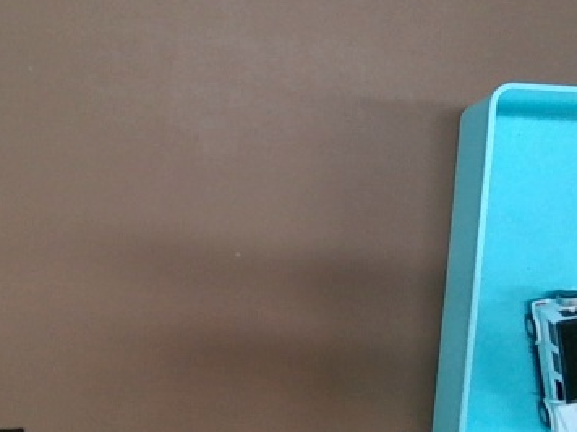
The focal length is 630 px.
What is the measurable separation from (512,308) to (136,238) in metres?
0.330

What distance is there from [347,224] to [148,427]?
0.255 meters

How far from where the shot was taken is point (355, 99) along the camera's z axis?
52.6 centimetres

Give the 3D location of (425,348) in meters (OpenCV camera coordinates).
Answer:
(0.119, 0.116, 0.551)

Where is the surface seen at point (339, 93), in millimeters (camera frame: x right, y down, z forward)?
(42, -102, 525)

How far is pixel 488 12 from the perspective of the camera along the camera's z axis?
0.520 m

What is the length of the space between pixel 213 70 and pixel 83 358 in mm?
276

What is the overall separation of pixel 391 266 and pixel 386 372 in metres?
0.095

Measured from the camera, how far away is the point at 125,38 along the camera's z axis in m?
0.516

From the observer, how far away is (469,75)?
525mm

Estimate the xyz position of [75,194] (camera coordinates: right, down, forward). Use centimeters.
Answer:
(-18.3, -1.8, 53.0)

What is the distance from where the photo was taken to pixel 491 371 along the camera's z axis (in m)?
0.554

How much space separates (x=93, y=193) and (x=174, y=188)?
2.76 inches

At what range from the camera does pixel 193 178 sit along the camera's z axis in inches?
20.88

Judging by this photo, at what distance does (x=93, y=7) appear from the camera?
51.3 cm

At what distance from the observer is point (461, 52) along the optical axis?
523 millimetres

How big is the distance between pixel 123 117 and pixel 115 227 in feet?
0.309

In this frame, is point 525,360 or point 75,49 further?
point 525,360

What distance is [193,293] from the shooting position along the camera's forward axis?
1.776 ft
